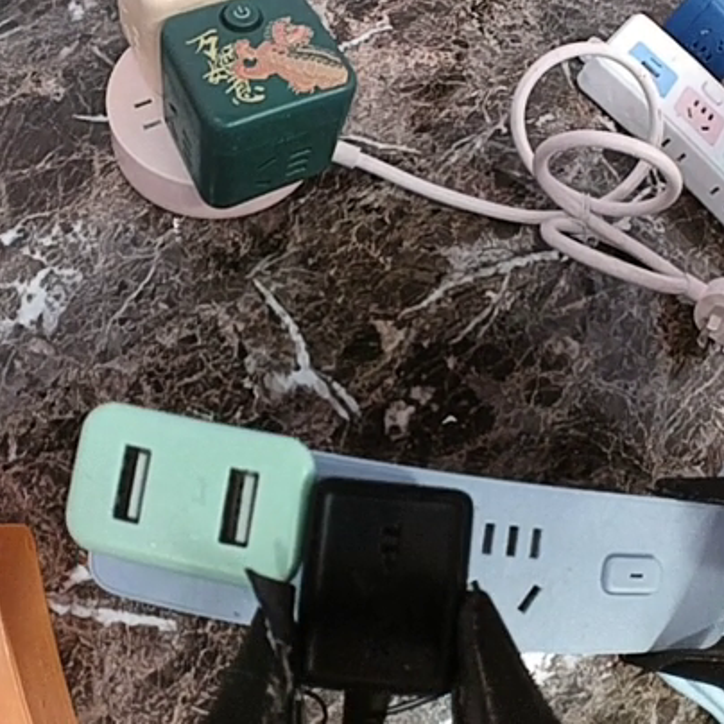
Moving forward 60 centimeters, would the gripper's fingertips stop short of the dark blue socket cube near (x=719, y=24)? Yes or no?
No
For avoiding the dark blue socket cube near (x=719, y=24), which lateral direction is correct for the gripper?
left
